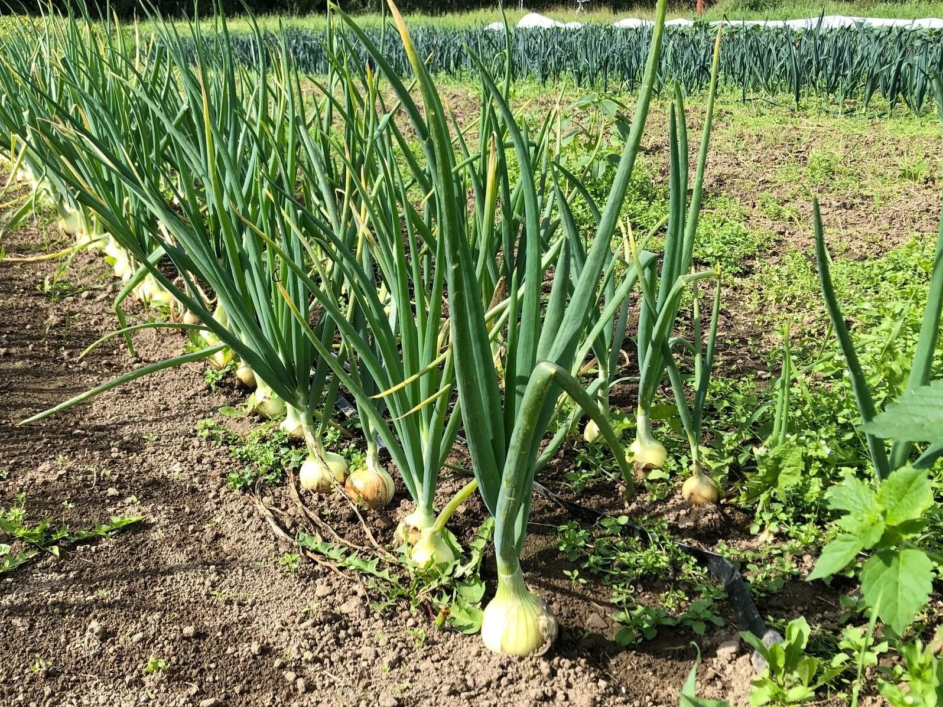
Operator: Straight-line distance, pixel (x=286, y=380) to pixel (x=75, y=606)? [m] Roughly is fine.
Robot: 0.4 meters
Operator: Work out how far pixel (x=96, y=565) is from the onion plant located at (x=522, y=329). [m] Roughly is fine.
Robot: 0.7 meters
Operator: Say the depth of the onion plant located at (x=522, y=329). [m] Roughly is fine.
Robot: 1.1 meters
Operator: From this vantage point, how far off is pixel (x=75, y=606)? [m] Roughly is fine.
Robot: 1.3 meters
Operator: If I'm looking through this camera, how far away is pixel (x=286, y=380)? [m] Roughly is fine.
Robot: 1.5 meters
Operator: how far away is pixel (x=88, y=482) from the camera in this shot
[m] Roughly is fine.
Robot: 1.6 meters
